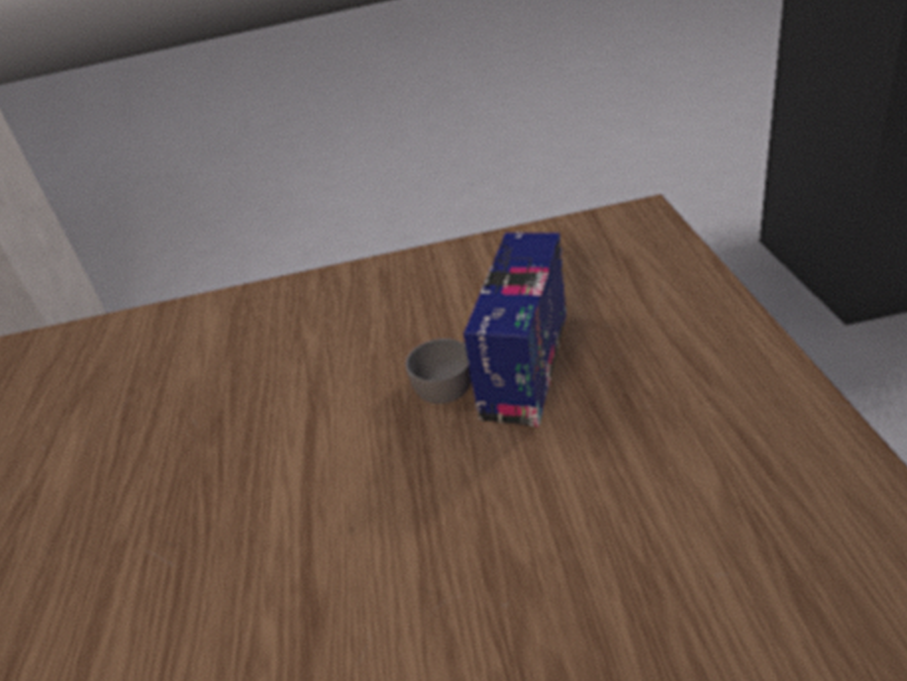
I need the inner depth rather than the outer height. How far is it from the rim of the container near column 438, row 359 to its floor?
16 millimetres.

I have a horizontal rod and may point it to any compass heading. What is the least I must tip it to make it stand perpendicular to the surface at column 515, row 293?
90°.

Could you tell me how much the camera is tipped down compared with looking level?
38°.

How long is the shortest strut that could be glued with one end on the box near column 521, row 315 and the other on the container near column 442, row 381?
10 millimetres.

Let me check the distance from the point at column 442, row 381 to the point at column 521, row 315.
70 millimetres.

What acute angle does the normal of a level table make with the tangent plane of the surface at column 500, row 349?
0°.

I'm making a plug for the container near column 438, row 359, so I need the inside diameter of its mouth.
39 millimetres.

